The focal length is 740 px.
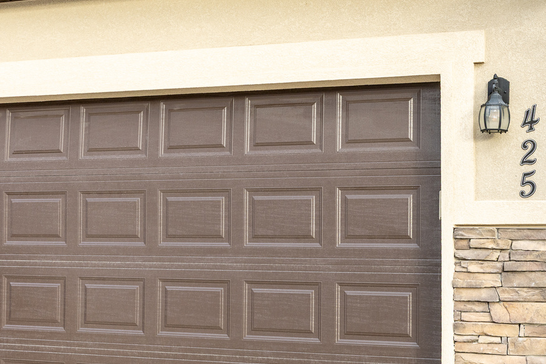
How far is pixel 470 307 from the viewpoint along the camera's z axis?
4.20 meters

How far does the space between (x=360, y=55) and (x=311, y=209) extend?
1.03 meters

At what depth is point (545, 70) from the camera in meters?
4.11

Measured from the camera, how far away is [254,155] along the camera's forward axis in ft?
16.3

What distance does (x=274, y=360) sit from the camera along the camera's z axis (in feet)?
15.7

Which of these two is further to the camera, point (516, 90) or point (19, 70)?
point (19, 70)

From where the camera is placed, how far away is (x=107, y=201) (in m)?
5.40

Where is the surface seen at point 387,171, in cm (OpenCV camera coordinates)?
(72, -6, 459)

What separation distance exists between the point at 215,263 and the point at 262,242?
0.36m

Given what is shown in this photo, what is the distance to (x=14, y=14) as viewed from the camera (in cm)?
562

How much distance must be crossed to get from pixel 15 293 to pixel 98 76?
1.71 m

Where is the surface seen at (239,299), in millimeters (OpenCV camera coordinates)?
(-206, 775, 4924)

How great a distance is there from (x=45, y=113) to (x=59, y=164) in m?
0.39

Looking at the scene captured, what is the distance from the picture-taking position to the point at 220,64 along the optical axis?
494 centimetres

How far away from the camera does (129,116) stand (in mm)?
5383

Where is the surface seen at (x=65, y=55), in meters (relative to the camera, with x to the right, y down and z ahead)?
(-1.41, -0.87, 5.42)

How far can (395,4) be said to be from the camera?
4503mm

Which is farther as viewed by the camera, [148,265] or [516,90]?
[148,265]

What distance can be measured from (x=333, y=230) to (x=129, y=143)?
163cm

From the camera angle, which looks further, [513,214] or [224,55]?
[224,55]

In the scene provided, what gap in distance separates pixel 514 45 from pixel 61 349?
147 inches
